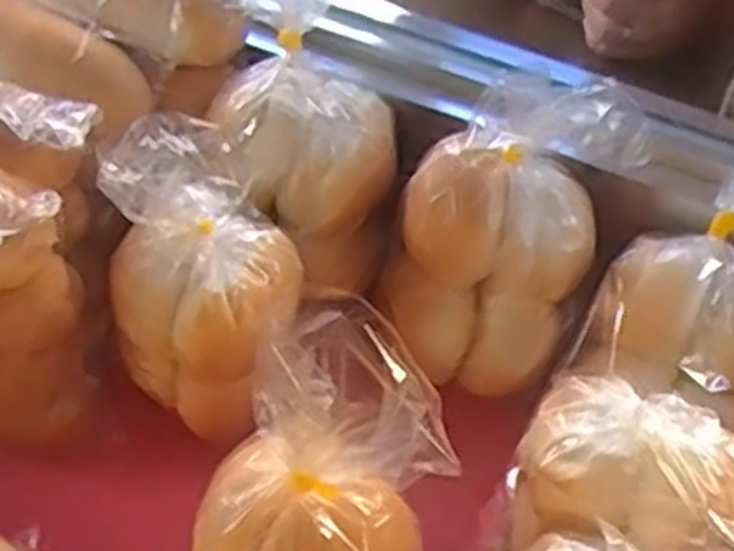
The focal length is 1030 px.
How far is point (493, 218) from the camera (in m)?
0.50
